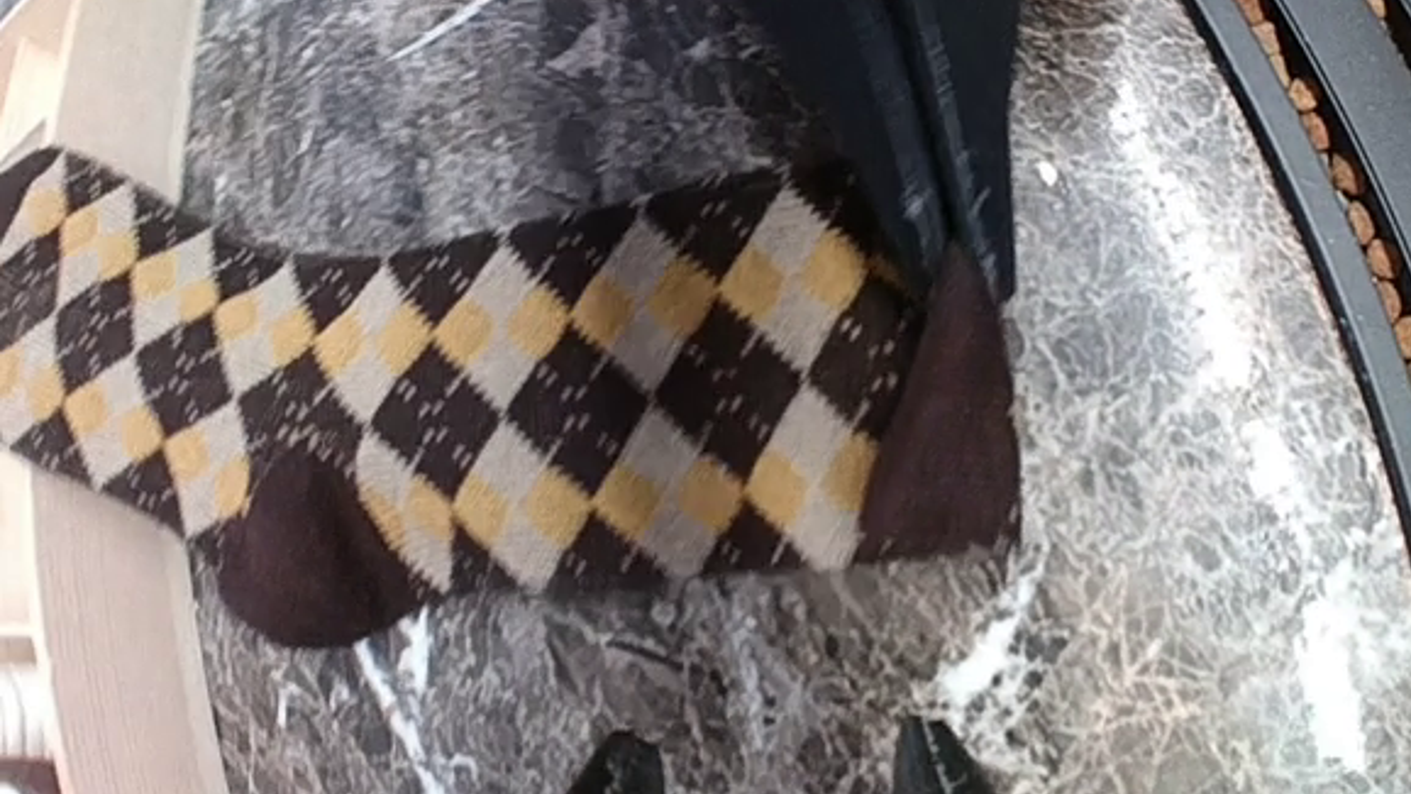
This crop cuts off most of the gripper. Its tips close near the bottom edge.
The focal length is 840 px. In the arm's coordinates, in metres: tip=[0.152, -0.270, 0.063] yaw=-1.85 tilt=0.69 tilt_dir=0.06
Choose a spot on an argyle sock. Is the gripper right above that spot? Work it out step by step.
Argyle sock: pixel (648, 389)
Where the gripper would land: (858, 678)
Offset right in the picture ≈ -0.036 m
Offset up in the picture ≈ 0.054 m
Picture right, in the arm's axes = (cos(yaw), sin(yaw)) = (cos(-1.85), sin(-1.85)) = (-0.276, -0.961)
Picture up, in the arm's axes = (-sin(yaw), cos(yaw)) = (0.961, -0.276)
Move = offset right × picture right + offset up × picture up = -0.036 × (-0.276, -0.961) + 0.054 × (0.961, -0.276) = (0.062, 0.020) m
New position = tip + move = (0.152, -0.270) + (0.062, 0.020) = (0.214, -0.250) m
Distance to move = √(0.062² + 0.020²) = 0.065 m
Lined up (within 0.02 m)? 0.065 ≥ 0.02, so no
